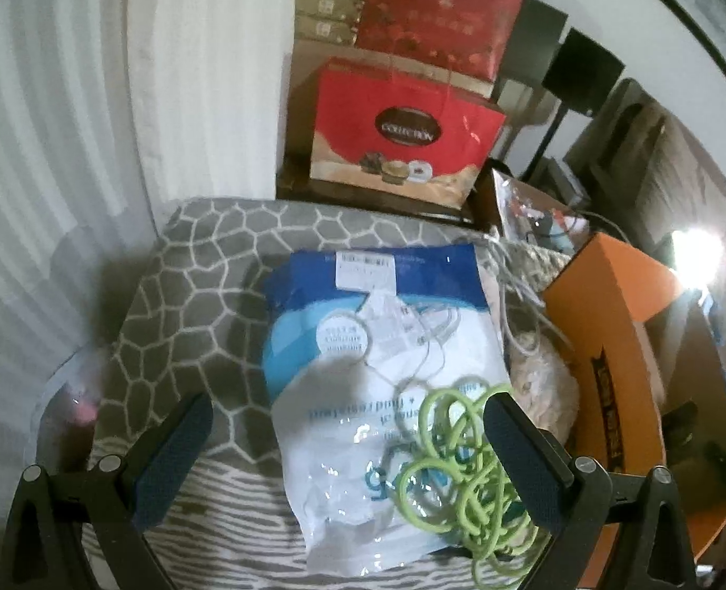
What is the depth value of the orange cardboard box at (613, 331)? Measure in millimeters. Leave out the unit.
199
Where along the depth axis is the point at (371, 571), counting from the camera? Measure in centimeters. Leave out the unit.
12.0
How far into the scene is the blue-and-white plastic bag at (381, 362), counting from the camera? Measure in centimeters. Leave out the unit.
18.3
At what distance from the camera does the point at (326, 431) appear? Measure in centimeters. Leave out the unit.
15.7
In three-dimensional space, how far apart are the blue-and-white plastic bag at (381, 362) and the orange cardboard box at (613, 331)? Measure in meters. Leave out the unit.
0.188
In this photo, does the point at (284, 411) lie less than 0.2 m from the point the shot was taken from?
Yes
